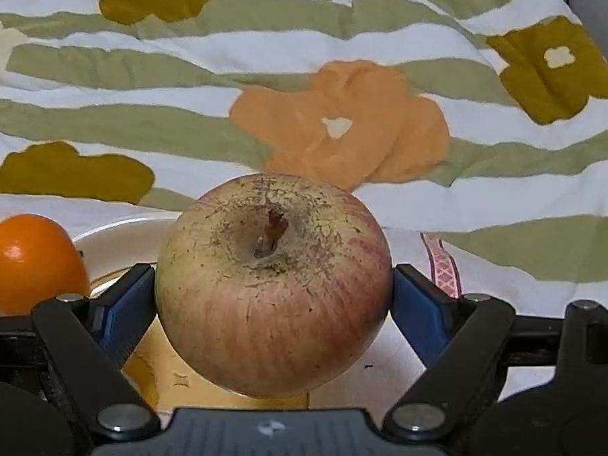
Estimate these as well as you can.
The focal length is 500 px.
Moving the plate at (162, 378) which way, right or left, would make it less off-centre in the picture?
right
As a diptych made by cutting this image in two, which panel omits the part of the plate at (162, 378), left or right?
right
